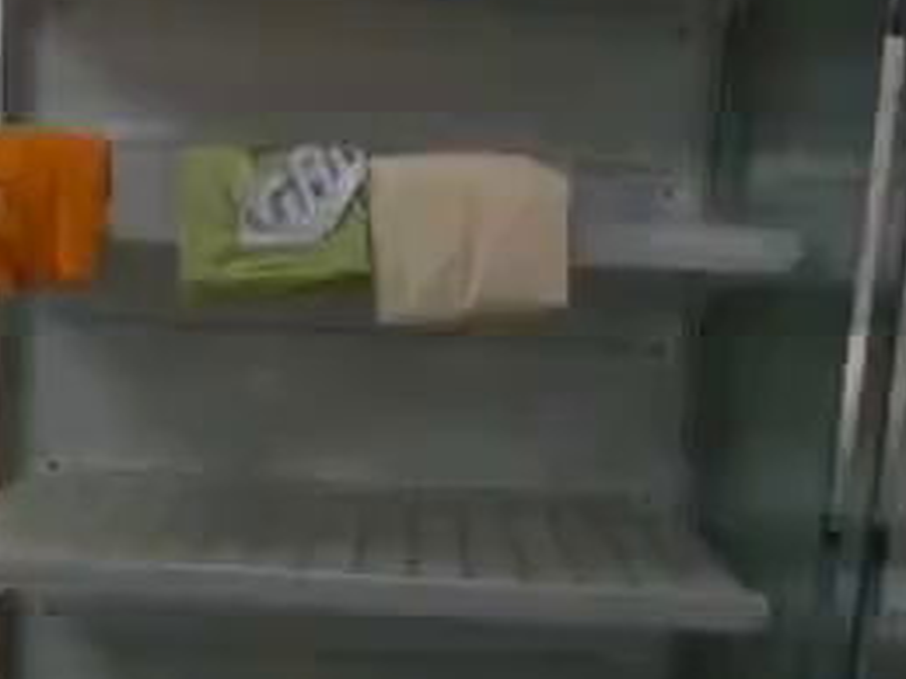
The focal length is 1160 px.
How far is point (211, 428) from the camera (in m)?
1.544
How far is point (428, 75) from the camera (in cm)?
147.3
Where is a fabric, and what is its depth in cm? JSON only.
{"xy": [15, 183], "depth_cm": 111.5}
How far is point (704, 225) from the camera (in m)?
1.140
